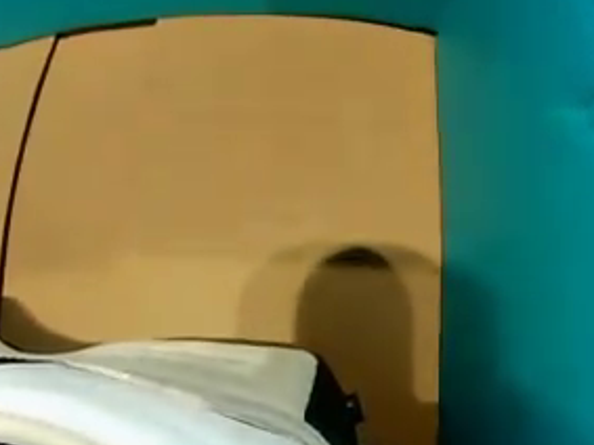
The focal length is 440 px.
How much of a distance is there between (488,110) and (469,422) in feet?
0.358

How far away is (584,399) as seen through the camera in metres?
0.072

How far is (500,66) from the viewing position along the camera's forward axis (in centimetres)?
12.8

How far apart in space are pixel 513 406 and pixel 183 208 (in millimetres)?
148

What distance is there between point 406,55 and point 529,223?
0.130m

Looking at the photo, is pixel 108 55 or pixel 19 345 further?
pixel 108 55

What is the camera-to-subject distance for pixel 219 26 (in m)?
0.212

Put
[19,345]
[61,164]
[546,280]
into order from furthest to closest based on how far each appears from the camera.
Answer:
[61,164], [19,345], [546,280]

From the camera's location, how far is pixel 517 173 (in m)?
0.115

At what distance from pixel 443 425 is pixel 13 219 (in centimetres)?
22.3

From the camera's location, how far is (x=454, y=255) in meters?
0.164

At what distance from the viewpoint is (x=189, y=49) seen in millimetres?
209

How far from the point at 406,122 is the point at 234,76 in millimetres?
83

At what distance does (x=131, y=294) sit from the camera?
0.179m

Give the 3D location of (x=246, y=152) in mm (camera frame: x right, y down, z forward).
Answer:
(-22, -31, 193)

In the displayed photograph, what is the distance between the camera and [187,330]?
0.573 ft

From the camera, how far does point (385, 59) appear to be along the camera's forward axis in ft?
0.672

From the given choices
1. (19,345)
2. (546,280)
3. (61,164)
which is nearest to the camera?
(546,280)

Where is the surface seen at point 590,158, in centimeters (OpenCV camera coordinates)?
(6.0, -1.7, 7.8)

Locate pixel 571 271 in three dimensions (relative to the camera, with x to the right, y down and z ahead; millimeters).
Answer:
(60, 9, 84)

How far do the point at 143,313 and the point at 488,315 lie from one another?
0.135 meters

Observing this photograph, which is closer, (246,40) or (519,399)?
(519,399)
